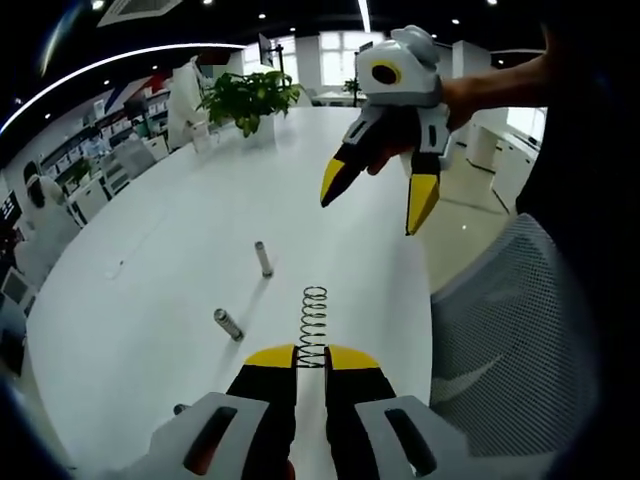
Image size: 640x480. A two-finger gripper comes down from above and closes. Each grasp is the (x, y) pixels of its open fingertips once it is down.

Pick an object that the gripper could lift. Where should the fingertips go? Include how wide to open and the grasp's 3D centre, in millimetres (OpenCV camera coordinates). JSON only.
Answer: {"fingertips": [[251, 270], [275, 251]], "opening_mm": 43, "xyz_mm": [-67, 16, 275]}

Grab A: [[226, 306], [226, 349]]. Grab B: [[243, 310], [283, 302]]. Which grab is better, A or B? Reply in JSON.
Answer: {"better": "A", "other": "misses"}

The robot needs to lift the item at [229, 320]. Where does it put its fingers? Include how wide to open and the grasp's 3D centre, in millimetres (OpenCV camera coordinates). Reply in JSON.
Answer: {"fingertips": [[213, 341], [246, 312]], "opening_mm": 51, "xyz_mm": [-94, 86, 209]}

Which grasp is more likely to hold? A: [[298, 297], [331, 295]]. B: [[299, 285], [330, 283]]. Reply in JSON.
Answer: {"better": "A", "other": "slips"}

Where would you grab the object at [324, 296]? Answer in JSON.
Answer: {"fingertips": [[295, 295], [335, 294]]}

